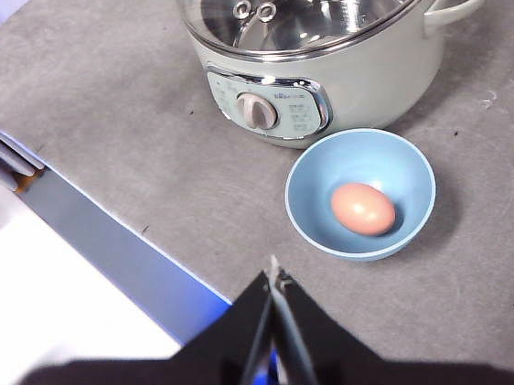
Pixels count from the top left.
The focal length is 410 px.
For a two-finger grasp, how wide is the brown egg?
4.1 centimeters
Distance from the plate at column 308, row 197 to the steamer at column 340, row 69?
11.5 centimeters
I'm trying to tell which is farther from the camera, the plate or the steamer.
The plate
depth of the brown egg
34.6 centimeters
